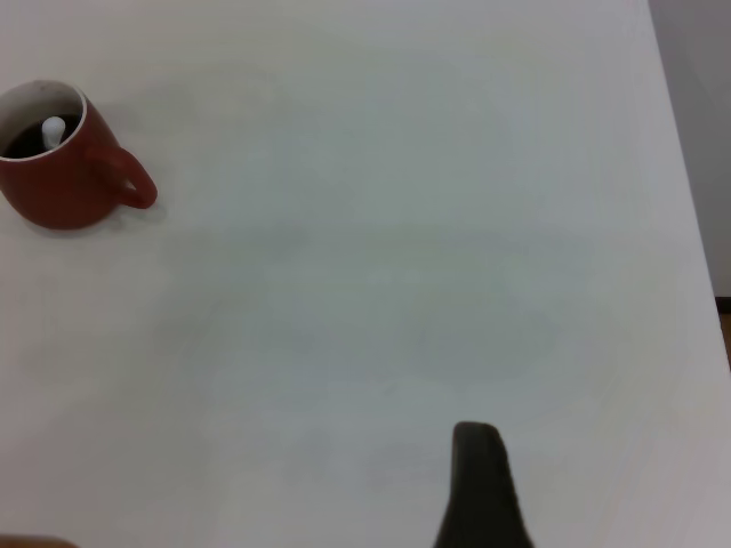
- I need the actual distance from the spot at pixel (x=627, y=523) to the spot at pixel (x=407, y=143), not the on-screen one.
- About 13.4 in.
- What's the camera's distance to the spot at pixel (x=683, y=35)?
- About 31.2 in.
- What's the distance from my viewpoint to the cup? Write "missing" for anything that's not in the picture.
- About 20.5 in.
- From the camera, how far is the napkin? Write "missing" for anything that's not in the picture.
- missing
